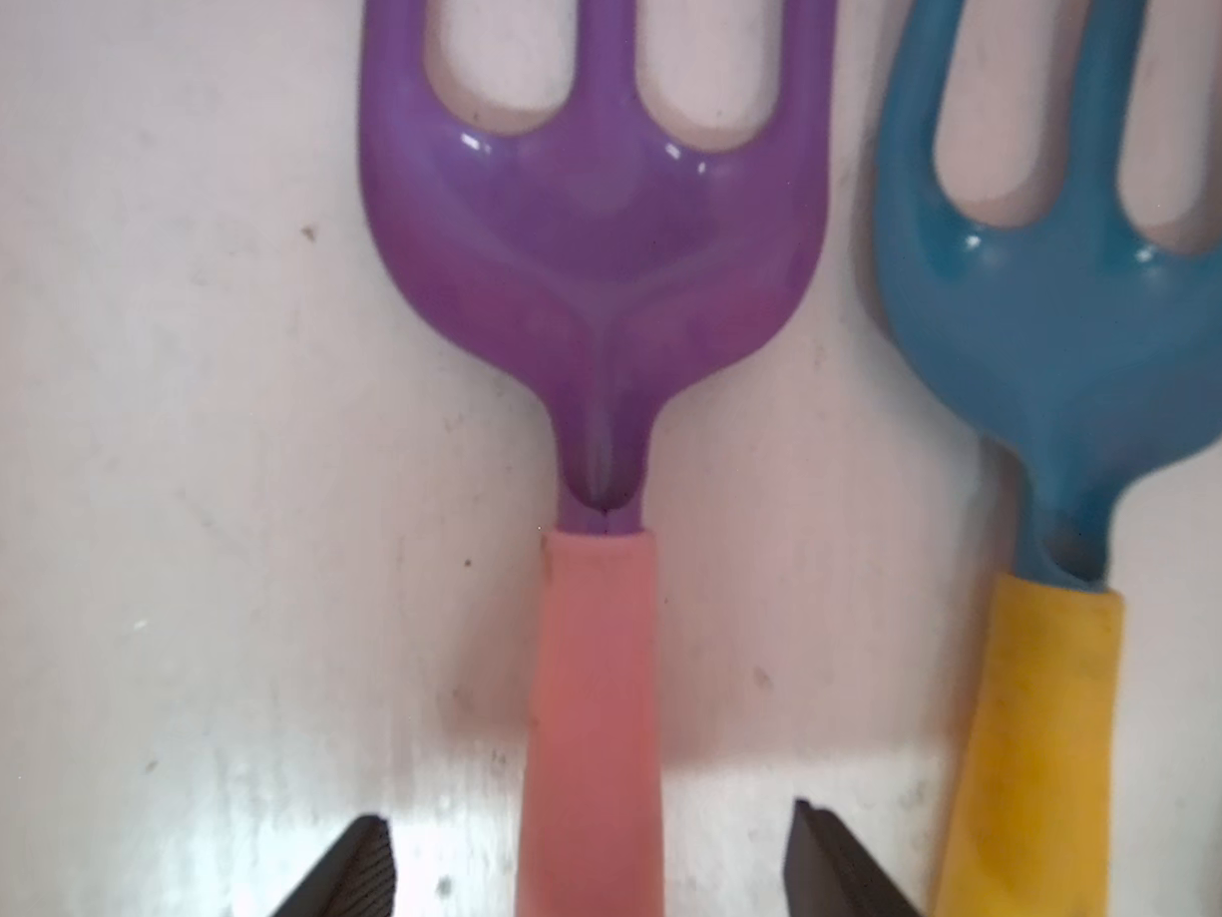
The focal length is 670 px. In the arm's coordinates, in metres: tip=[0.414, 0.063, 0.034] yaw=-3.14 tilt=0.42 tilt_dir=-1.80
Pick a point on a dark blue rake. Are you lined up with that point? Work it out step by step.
Dark blue rake: at (1063, 315)
Spot straight below the gripper: (607, 849)
Offset right in the image ≈ 0.076 m
Offset up in the image ≈ 0.074 m
Image right, in the arm's axes = (cos(yaw), sin(yaw)) = (cos(-3.14), sin(-3.14)) = (-1.000, -0.002)
Image up, in the arm's axes = (-sin(yaw), cos(yaw)) = (0.002, -1.000)
Move = offset right × image right + offset up × image up = 0.076 × (-1.000, -0.002) + 0.074 × (0.002, -1.000) = (-0.076, -0.074) m
New position = tip + move = (0.414, 0.063) + (-0.076, -0.074) = (0.338, -0.011) m
Length of the move = √((-0.076)² + (-0.074)²) = 0.106 m
Lined up (within 0.02 m)? 0.106 ≥ 0.02, so no
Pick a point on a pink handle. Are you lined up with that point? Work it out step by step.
Pink handle: at (596, 748)
Spot straight below the gripper: (607, 849)
Offset right in the image ≈ -0.002 m
Offset up in the image ≈ 0.015 m
Image right, in the arm's axes = (cos(yaw), sin(yaw)) = (cos(-3.14), sin(-3.14)) = (-1.000, -0.002)
Image up, in the arm's axes = (-sin(yaw), cos(yaw)) = (0.002, -1.000)
Move = offset right × image right + offset up × image up = -0.002 × (-1.000, -0.002) + 0.015 × (0.002, -1.000) = (0.002, -0.015) m
New position = tip + move = (0.414, 0.063) + (0.002, -0.015) = (0.416, 0.048) m
Length of the move = √(0.002² + (-0.015)²) = 0.015 m
Lined up (within 0.02 m)? 0.015 < 0.02, so yes
